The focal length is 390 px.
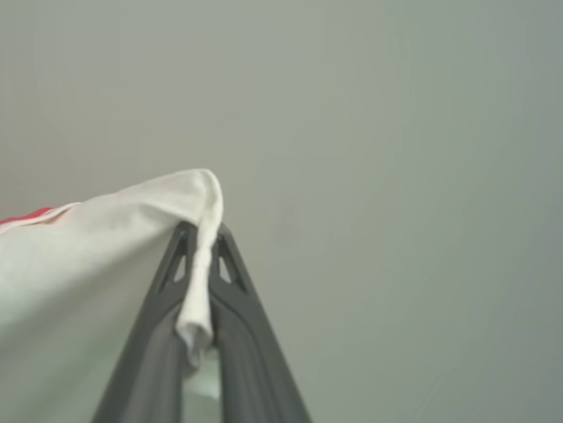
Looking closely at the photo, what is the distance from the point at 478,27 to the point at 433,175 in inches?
4.67

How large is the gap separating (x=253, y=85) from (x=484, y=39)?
181 millimetres

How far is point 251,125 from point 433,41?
0.154m

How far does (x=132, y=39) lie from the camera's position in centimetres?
30.9

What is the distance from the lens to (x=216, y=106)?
333 mm

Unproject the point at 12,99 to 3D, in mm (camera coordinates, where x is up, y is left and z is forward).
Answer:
(104, 247, 315)

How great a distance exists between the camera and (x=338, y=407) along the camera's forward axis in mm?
437

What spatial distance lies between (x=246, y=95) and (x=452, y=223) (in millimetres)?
206

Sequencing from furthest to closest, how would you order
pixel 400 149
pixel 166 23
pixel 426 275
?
pixel 426 275, pixel 400 149, pixel 166 23

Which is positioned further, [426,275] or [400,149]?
[426,275]

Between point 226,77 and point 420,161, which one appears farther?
point 420,161

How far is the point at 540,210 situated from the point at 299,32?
0.816 feet

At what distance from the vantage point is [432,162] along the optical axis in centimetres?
35.7

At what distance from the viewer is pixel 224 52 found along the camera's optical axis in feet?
1.042

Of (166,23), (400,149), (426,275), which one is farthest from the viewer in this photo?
(426,275)

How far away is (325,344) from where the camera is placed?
0.412 m

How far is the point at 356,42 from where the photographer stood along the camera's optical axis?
12.84 inches

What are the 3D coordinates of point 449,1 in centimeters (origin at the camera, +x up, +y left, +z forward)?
(16.2, -12.7, 32.7)

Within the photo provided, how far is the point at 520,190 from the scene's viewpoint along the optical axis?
1.214 feet

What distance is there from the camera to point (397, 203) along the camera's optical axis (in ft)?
1.200

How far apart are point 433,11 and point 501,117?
10.1cm

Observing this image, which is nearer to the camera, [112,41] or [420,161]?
[112,41]

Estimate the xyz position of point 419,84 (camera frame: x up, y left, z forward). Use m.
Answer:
(0.102, -0.108, 0.340)
